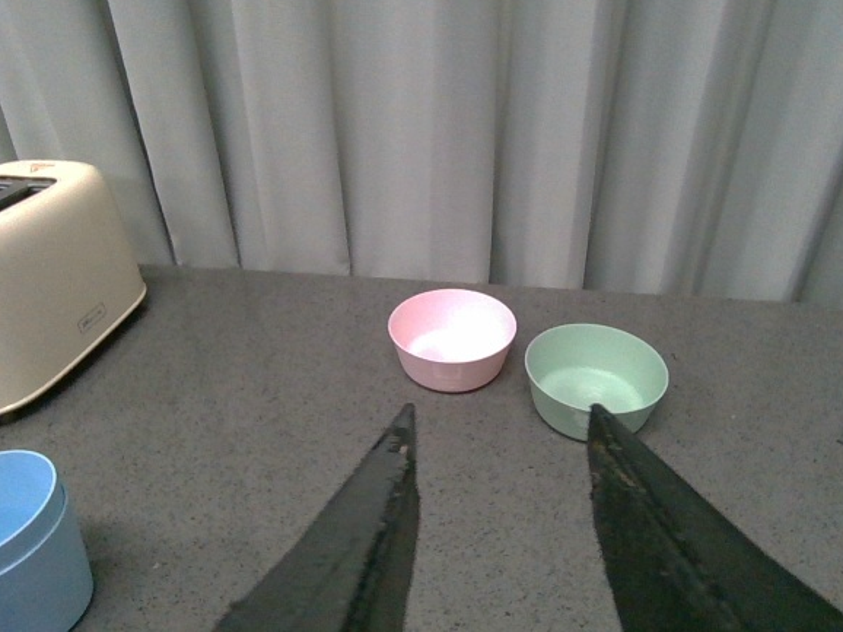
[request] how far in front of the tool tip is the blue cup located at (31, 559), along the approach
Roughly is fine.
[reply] 11 cm.
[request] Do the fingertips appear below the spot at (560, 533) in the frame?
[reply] Nope.
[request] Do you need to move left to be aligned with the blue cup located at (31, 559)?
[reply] Yep.
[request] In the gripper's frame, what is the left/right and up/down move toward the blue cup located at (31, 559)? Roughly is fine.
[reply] Left by 23 cm / down by 21 cm.
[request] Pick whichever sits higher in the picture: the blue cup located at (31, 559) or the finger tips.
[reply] The finger tips.
